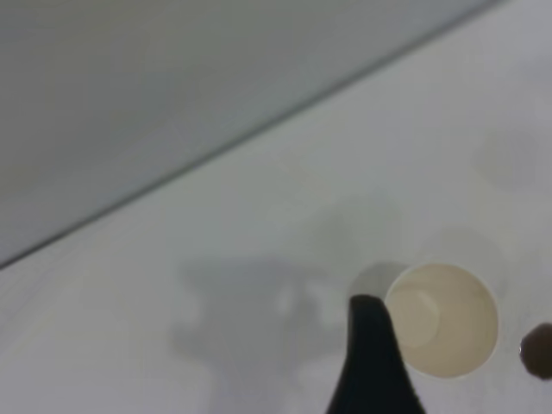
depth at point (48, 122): 40.2 centimetres
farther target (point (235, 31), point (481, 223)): point (481, 223)
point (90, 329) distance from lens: 54.5 centimetres
